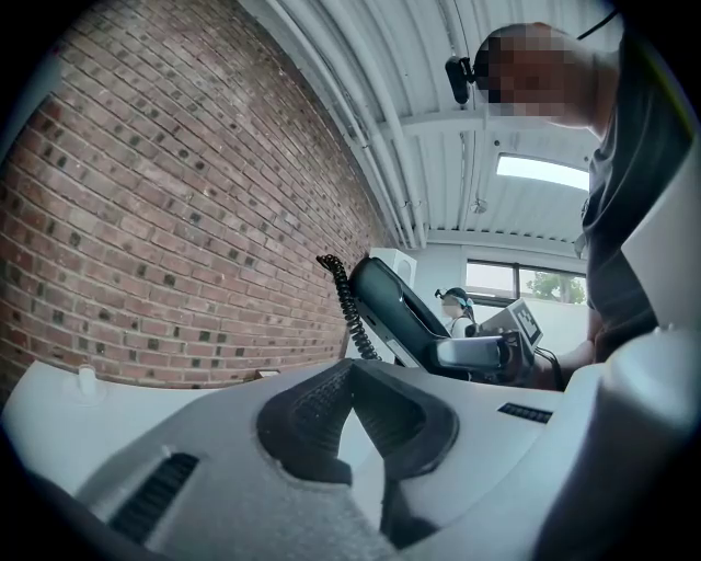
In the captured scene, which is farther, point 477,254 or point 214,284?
point 477,254

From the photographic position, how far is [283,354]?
88.0 centimetres

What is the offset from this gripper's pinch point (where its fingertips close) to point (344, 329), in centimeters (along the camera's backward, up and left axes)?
(-137.4, -42.8, 5.8)

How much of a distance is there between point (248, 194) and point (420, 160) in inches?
70.25

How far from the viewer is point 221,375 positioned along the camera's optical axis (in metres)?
0.56

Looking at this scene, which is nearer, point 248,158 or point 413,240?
point 248,158

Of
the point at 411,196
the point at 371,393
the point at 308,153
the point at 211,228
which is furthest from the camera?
the point at 411,196

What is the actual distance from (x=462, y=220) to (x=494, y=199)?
614 millimetres

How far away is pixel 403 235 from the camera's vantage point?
2.42 metres

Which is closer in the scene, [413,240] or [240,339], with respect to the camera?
[240,339]

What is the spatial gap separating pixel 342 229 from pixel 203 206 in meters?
0.95

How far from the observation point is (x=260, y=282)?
73.1cm

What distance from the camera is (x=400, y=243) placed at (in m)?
2.82

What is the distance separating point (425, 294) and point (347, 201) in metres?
1.91

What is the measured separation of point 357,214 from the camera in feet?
4.83

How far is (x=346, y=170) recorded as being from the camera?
123.7 centimetres

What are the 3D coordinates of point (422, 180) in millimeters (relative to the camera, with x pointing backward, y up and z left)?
(-1782, 1206, -896)

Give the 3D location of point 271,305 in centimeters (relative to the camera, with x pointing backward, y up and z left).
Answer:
(-79.5, -14.4, 40.5)

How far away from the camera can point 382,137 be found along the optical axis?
3.523ft

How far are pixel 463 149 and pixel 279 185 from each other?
1.81 metres

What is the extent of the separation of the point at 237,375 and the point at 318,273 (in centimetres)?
75.3

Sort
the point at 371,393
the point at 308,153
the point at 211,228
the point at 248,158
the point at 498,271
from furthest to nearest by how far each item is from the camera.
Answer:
the point at 498,271, the point at 308,153, the point at 248,158, the point at 211,228, the point at 371,393

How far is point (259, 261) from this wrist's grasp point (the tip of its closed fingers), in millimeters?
756

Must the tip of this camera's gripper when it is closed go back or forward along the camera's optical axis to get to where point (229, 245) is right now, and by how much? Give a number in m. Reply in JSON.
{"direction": "forward", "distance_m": 0.475}

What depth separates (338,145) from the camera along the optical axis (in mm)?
1105

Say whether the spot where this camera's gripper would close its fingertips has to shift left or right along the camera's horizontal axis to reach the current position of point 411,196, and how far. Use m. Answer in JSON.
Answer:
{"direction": "right", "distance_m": 0.648}

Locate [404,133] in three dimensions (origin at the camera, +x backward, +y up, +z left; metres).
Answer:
(-1.122, 1.250, -0.474)
